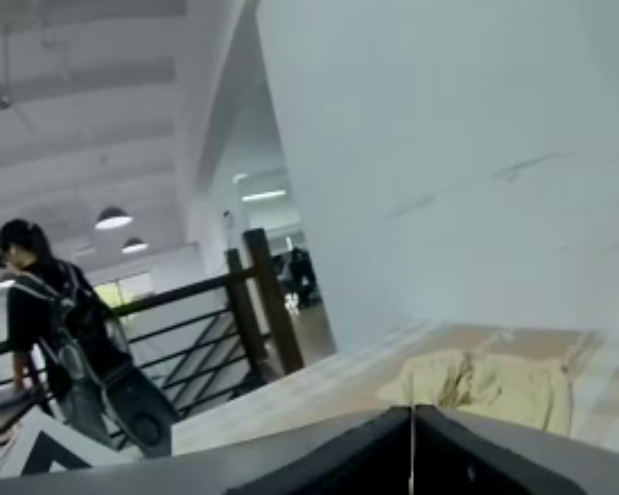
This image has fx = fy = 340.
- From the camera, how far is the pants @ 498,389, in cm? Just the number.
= 37.7
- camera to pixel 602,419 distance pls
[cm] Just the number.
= 23.4
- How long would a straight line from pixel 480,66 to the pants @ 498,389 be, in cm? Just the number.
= 51.8
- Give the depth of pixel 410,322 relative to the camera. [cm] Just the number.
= 83.2
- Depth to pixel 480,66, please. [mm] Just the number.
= 488
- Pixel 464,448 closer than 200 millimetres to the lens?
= Yes
